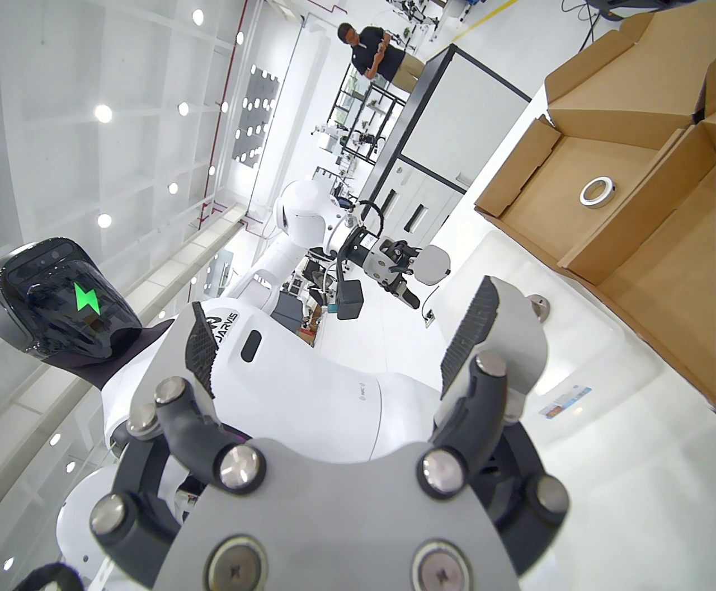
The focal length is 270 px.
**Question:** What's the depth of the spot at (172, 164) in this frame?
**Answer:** Approximately 17.9 ft.

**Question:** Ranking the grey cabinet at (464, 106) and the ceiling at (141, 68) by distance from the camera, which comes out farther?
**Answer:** It would be the ceiling.

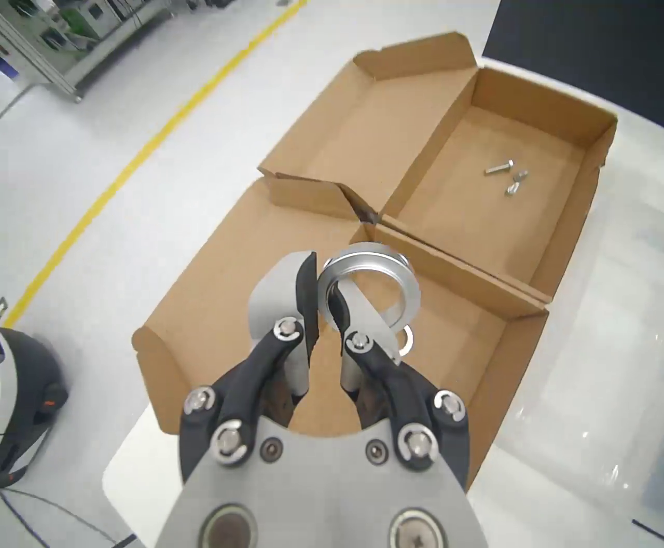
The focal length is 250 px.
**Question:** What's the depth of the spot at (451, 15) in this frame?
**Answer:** Approximately 4.9 ft.

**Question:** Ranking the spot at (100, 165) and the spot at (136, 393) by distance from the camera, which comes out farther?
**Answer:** It would be the spot at (100, 165).

